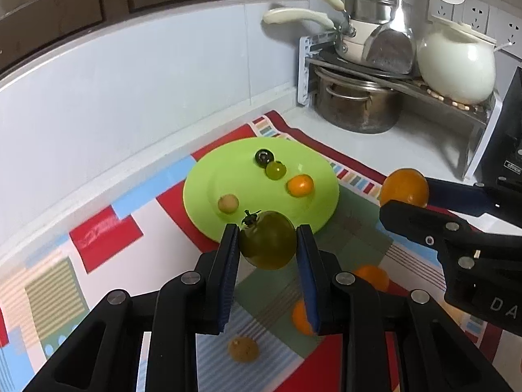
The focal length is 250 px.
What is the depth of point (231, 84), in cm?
43.3
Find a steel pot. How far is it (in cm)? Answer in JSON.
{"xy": [359, 106], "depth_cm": 44.4}
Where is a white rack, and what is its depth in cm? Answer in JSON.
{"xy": [305, 70], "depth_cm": 50.0}
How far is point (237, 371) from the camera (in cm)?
18.2
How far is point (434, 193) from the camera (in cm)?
13.6
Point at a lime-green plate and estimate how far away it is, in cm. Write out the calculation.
Pixel: (205, 185)
Edge pixels: (183, 194), (337, 180)
Apparent size = sqrt((337 - 183)**2 + (194 - 180)**2) = 155 px
Physical size ~ 22.3 cm
Depth = focal length * physical size / apparent size = 250 * 22.3 / 155 = 36.0 cm
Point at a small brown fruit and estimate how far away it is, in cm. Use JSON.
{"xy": [242, 348], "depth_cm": 18.5}
